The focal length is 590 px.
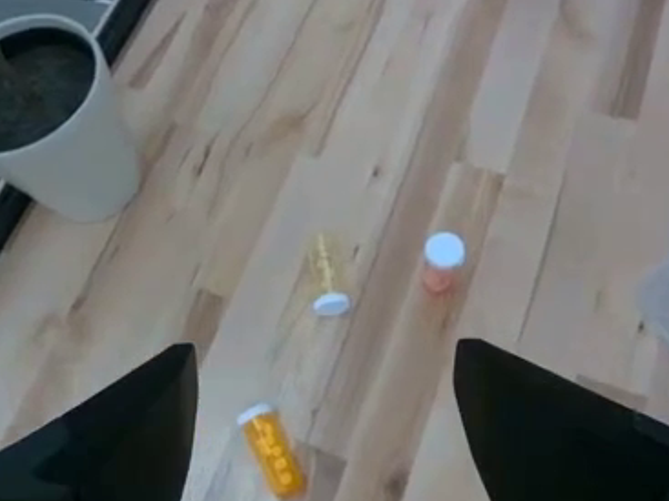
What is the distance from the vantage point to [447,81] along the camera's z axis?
0.56 m

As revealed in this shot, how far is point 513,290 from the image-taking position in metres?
0.47

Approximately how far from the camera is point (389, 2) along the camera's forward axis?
1.978ft

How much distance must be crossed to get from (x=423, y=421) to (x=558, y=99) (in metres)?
0.30

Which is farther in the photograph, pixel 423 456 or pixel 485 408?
pixel 423 456

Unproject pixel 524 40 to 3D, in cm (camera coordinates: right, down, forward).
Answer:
(17.2, -19.3, 56.9)

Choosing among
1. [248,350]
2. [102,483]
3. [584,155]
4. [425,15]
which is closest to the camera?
[102,483]

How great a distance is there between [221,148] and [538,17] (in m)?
0.32

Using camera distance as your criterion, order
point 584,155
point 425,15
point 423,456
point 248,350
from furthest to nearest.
1. point 425,15
2. point 584,155
3. point 248,350
4. point 423,456

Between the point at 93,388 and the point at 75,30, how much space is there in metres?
0.28

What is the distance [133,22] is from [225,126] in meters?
0.18

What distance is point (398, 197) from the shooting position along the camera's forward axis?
51.2 centimetres

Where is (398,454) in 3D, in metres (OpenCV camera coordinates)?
(0.044, 0.147, 0.427)

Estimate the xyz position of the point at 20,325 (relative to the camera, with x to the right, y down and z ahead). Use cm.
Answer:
(-27.4, 6.5, 48.6)

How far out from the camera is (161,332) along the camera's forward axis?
476 mm

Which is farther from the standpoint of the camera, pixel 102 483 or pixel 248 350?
pixel 248 350

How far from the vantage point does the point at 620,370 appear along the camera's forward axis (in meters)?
0.44

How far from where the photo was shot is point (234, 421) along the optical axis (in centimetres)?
44.3

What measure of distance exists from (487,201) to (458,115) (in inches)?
3.48

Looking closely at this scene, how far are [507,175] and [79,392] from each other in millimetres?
397

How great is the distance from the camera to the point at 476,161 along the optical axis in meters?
0.52

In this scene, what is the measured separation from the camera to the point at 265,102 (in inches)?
22.22

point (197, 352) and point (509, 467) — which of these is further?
point (197, 352)
